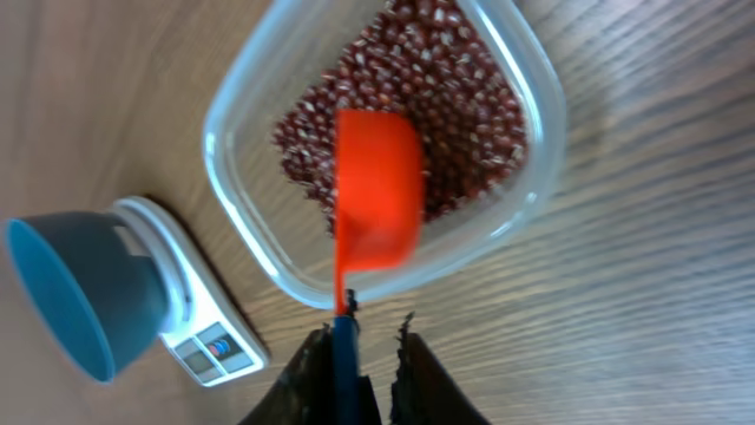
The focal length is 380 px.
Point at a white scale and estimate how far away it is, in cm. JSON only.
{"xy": [210, 341], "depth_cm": 39.1}
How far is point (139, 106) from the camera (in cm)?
35.0
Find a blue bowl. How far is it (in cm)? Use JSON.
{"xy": [90, 278], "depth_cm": 29.5}
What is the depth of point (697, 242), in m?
0.158
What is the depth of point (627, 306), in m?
0.182
